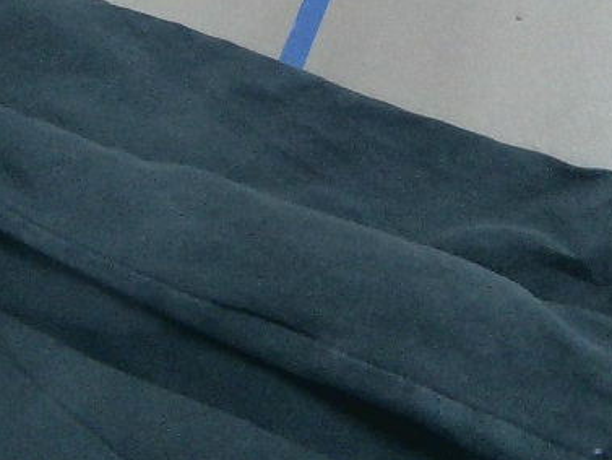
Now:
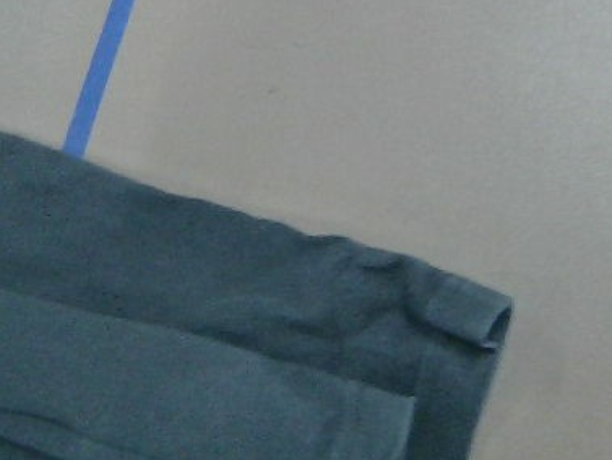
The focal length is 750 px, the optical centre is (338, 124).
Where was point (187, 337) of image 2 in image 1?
[447, 251]
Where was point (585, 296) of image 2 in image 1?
out of view
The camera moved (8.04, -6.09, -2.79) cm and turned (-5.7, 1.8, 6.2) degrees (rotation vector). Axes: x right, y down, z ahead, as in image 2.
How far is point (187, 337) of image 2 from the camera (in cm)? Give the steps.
In image 1: (447, 251)
Lens distortion: small
Without the rotation = (447, 251) rotated by (5.7, -1.8, -6.2) degrees = (431, 164)
Shift in x = 431 − 187 = 244 px
Pixels from centre = 431 − 338 = 93 px
Depth = (focal length × move right − pixels from centre × move ahead) / shift = (750 × 8.04 − 93 × (-2.79)) / 244 = (6030 − (-259.47)) / 244 = 6289.47 / 244 = 25.8 cm
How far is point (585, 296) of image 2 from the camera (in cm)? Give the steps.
In image 1: out of view, so can't triangulate
Estimated depth ≈ 25.2 cm
